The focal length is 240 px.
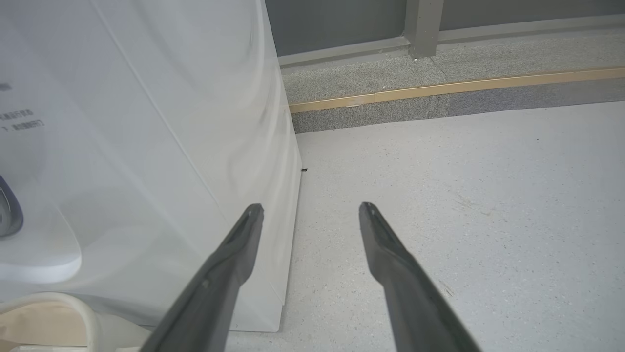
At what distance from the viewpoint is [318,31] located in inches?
34.82

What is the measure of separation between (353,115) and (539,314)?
64.2 centimetres

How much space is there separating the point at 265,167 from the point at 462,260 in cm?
40.1

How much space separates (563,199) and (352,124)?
564 mm

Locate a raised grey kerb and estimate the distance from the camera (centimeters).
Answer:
(440,92), 72.7 centimeters

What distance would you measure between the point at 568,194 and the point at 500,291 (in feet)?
0.998

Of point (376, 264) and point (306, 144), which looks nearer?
point (376, 264)

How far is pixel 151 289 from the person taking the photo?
27.2 centimetres

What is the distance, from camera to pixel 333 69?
0.907 meters

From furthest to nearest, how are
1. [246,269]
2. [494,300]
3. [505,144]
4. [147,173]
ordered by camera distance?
[505,144]
[494,300]
[147,173]
[246,269]

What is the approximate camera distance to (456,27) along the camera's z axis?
33.98 inches

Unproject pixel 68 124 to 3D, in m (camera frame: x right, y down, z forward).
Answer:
(-0.127, -0.026, 0.121)

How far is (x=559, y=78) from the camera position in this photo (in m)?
0.668

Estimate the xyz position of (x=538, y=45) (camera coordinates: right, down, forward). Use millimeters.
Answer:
(795, -455, 799)

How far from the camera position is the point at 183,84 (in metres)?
0.201

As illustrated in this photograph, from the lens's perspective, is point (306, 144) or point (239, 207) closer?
point (239, 207)

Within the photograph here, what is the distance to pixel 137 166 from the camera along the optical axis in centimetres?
15.3

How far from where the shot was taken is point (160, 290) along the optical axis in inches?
10.67
